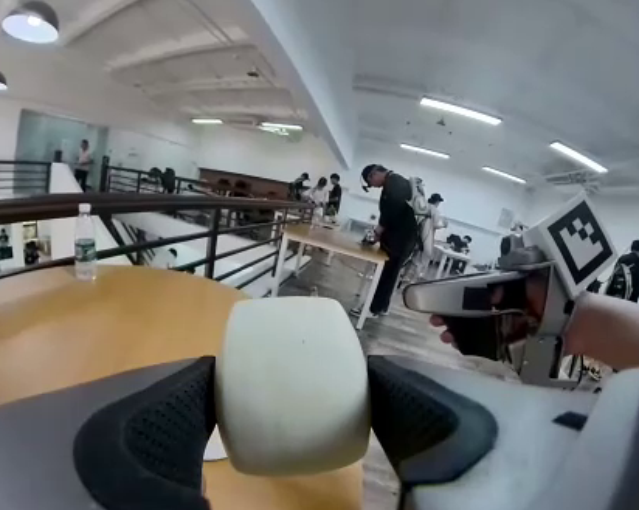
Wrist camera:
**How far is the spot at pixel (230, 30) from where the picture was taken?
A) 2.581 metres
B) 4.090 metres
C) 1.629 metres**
A

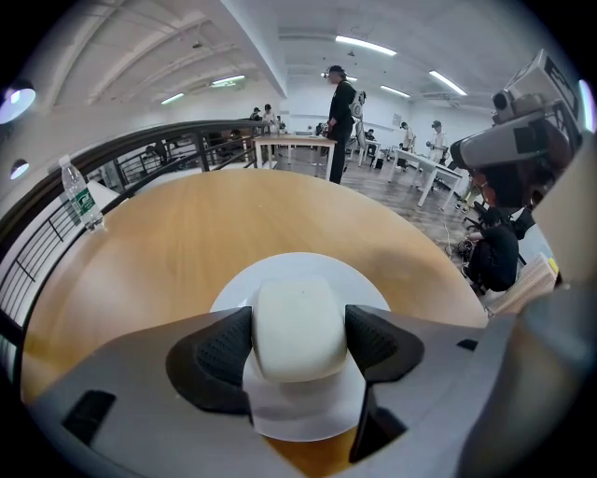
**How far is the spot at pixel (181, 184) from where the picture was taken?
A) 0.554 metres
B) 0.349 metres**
B

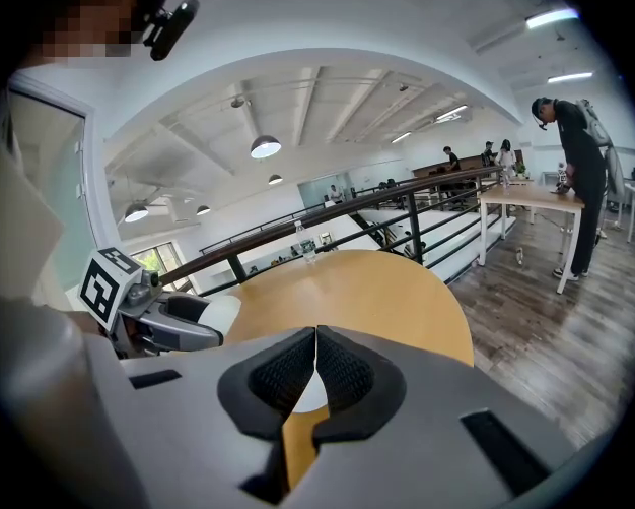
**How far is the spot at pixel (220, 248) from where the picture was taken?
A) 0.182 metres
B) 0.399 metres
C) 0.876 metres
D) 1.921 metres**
C

